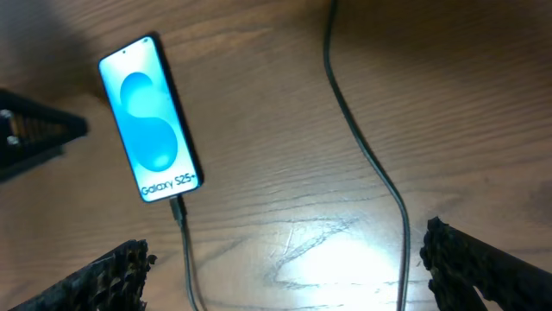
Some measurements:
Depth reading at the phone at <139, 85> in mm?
281 millimeters

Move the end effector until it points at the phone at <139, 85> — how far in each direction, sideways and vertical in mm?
137 millimeters to the left and 17 millimeters up

